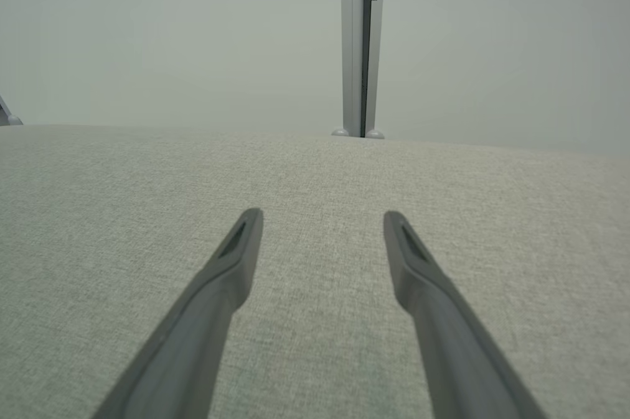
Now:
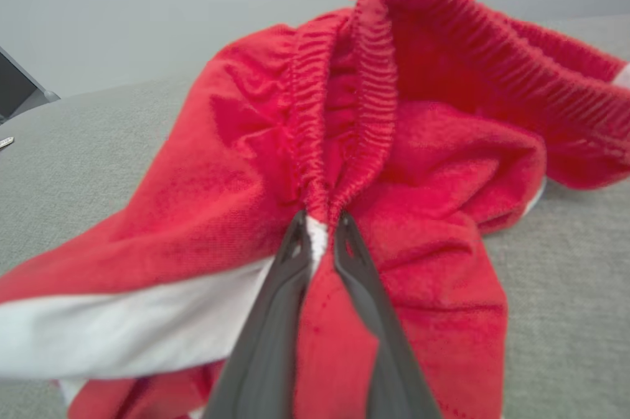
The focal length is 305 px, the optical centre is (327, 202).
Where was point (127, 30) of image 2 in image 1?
[115, 81]
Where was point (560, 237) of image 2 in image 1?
hidden
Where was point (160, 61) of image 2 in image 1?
[138, 113]
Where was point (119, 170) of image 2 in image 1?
[79, 190]
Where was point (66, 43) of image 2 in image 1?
[50, 78]
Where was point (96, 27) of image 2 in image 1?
[85, 71]
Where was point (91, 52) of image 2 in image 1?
[73, 91]
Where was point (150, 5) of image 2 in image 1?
[143, 66]
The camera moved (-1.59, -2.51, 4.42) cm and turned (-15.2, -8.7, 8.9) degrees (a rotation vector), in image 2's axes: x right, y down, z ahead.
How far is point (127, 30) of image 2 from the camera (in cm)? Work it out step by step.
Same point in image 1: (115, 81)
Lens distortion: small
With the camera's turn undone = (115, 81) rotated by (15.2, 8.7, -8.9) degrees = (133, 27)
Parallax in x = 133 - 127 = 6 px, too small to triangulate
Depth ≈ 61.5 cm
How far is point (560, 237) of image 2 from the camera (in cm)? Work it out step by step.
Same point in image 1: hidden, so can't triangulate
Depth ≈ 11.3 cm
